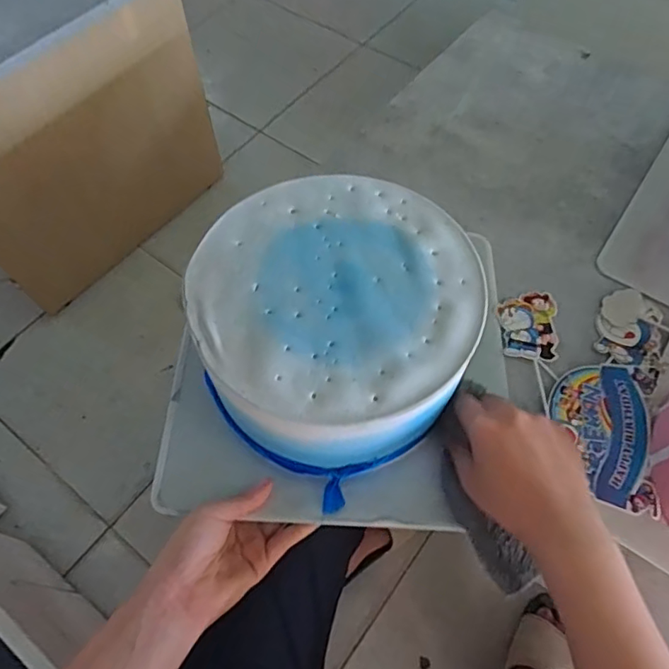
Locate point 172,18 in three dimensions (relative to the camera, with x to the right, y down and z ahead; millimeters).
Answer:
(-256, -502, 857)

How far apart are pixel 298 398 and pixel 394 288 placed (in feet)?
0.333

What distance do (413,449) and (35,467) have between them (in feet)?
2.457

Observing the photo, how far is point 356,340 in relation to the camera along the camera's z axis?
343 millimetres

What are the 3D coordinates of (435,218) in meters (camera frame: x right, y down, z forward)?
(0.074, -0.084, 0.393)

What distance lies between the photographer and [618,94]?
60.7 cm

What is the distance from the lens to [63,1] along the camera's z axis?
750 mm

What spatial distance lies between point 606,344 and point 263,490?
0.307 metres

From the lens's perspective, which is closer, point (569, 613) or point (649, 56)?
point (569, 613)

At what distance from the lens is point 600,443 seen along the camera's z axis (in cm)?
41.0

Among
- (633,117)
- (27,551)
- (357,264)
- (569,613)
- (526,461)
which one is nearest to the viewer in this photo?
(569,613)

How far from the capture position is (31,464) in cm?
89.8

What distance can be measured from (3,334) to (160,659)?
950mm

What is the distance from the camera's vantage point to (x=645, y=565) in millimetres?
383

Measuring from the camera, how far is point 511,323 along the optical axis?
0.465 meters

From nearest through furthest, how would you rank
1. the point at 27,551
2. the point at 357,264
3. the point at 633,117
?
the point at 357,264 → the point at 633,117 → the point at 27,551

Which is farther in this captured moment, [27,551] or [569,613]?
[27,551]

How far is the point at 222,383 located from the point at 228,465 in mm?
95

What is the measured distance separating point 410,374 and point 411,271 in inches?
3.11

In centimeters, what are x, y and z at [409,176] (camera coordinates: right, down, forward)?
(7.8, -16.4, 55.9)

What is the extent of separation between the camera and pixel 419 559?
816mm

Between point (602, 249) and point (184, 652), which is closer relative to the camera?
point (184, 652)

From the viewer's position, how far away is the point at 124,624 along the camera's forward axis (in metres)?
0.329
